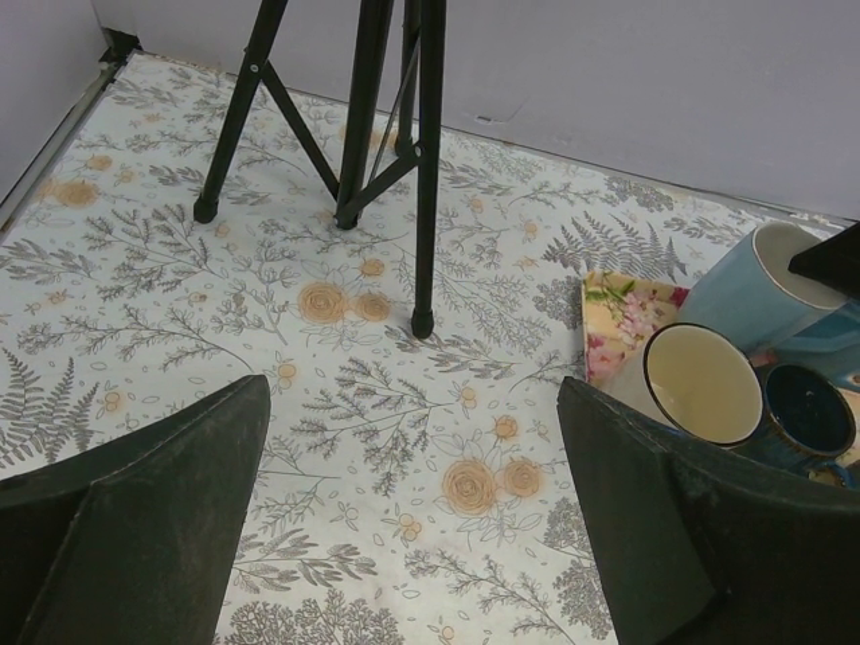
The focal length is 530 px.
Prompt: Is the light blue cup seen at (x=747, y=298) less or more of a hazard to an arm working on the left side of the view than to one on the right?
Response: less

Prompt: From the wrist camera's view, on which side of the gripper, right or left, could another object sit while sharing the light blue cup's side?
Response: right

